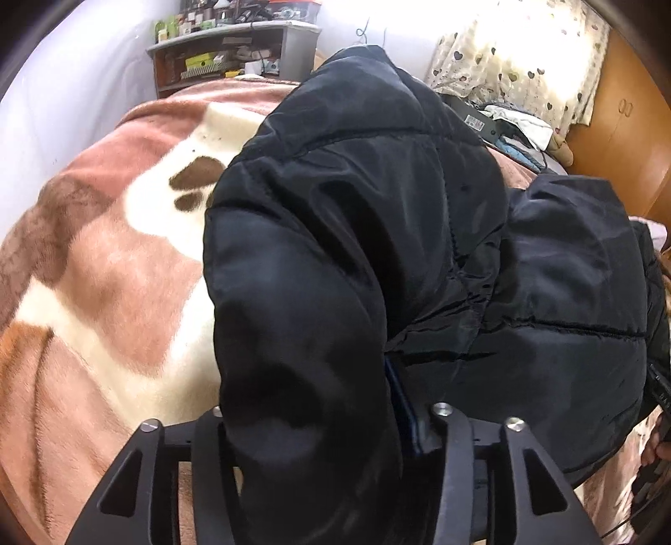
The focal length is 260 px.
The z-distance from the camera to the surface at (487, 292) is 17 cm.
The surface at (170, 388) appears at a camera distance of 12 cm.
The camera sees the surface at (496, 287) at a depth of 17 cm.
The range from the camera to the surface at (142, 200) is 19 cm.
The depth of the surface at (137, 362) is 12 cm.
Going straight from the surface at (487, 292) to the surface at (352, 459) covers 16 cm.
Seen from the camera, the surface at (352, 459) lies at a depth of 6 cm.
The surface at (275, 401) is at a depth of 6 cm.
